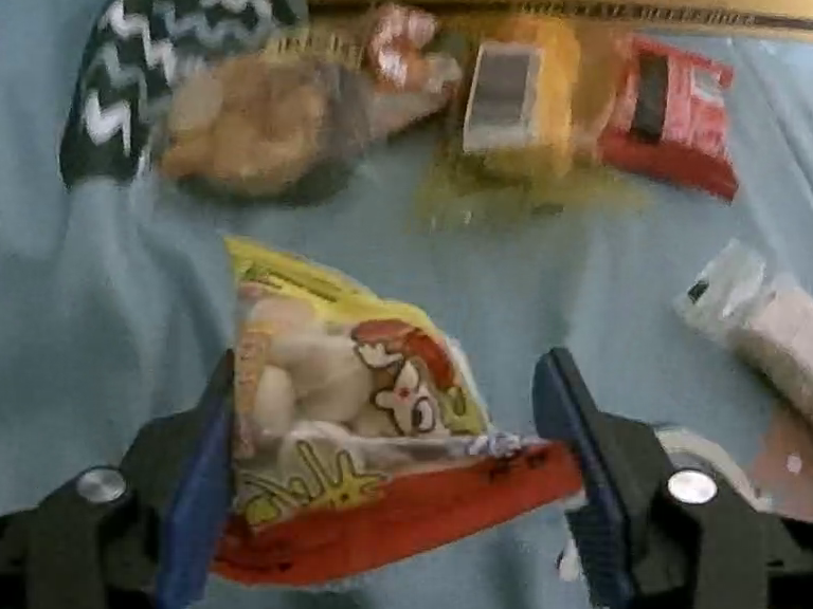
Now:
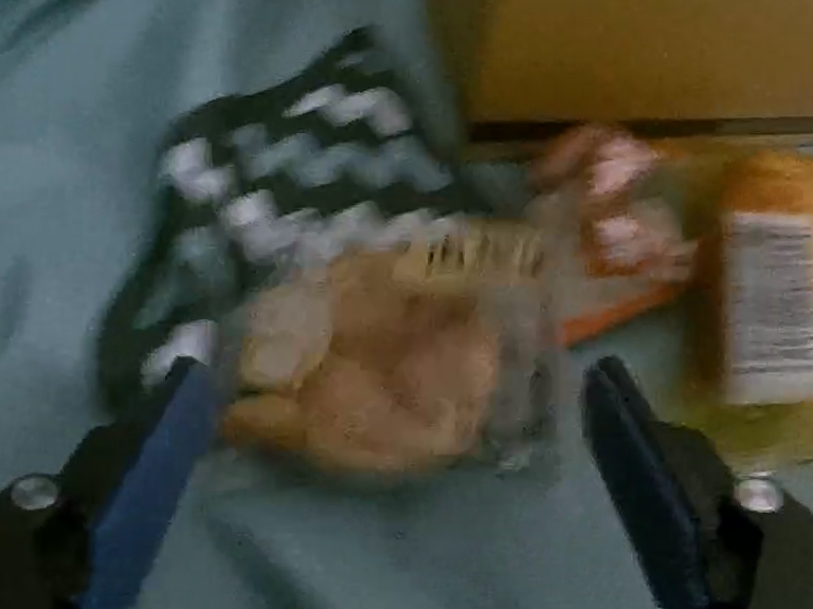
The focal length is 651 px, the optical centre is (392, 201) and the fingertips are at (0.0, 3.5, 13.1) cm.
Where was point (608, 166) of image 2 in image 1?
[390, 19]
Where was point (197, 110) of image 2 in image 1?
out of view
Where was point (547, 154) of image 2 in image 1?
[358, 19]
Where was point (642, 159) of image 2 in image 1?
[422, 19]
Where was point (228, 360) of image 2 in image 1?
[159, 125]
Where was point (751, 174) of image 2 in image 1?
[510, 25]
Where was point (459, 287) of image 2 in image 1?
[298, 62]
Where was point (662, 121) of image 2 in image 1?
[467, 3]
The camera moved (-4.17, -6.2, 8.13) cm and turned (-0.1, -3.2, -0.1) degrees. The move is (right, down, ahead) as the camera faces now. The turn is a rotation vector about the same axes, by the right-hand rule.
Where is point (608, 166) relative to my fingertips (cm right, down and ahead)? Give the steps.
In image 1: (390, 19)
Lens distortion: small
Corrected for the turn = (390, 19) rotated by (0.1, 3.2, 0.1) degrees = (427, 18)
Parallax in x = 427 - 608 = -181 px
Pixels from centre = 427 - 392 = 35 px
Depth = (focal length · move right - pixels from centre · move ahead) / parallax = (651 · (-4.17) - 35 · 8.13) / (-181) = (-2714.67 - 284.55) / (-181) = -2999.22 / (-181) = 16.6 cm
Right of the camera ≈ 5.7 cm
Down from the camera ≈ -0.9 cm
From the fingertips = (right, down, depth) - fingertips = (5.7, -0.9, 16.6) - (0.0, 3.5, 13.1) = (5.7, -4.4, 3.5) cm
Between the fingers? no
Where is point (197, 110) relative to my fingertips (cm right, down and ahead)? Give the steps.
In image 1: out of view, so can't triangulate
Depth by eye ≈ 18.1 cm
Right of the camera ≈ -5.6 cm
Down from the camera ≈ -2.6 cm
From the fingertips = (right, down, depth) - fingertips = (-5.6, -2.6, 18.1) - (0.0, 3.5, 13.1) = (-5.6, -6.1, 5.0) cm
Between the fingers? no
